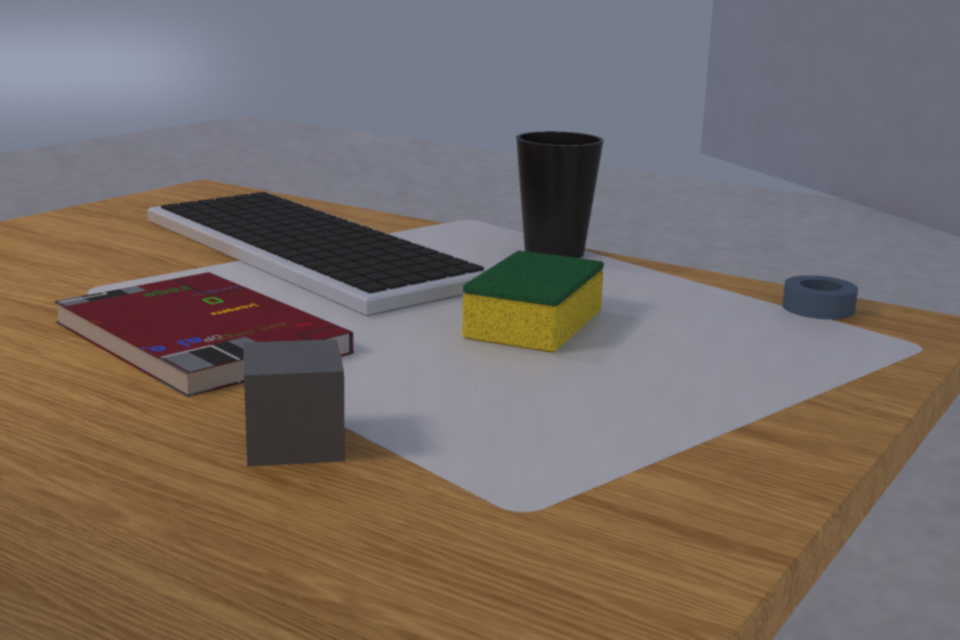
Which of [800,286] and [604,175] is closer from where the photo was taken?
[800,286]

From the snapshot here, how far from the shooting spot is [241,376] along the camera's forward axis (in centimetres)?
74.4

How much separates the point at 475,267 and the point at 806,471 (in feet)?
1.23

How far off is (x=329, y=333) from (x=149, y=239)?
354 millimetres

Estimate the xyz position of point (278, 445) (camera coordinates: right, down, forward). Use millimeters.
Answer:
(-106, 66, 630)

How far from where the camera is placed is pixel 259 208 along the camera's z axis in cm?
112.4

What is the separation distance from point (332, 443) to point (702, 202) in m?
4.60

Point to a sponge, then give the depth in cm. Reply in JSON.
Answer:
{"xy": [532, 300], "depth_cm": 80.5}

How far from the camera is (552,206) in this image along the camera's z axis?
3.344 feet

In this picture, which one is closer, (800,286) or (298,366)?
(298,366)

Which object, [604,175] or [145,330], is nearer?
[145,330]

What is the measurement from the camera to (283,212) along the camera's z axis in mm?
1111

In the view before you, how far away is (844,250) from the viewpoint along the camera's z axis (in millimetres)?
4368

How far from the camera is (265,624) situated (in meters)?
0.49

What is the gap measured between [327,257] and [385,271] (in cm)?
6.3

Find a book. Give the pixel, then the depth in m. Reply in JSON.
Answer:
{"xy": [191, 328], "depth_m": 0.791}

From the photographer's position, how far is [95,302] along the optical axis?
0.84 meters

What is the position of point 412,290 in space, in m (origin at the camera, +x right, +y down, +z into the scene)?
(-0.051, -0.022, 0.898)

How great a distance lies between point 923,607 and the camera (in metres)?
2.04
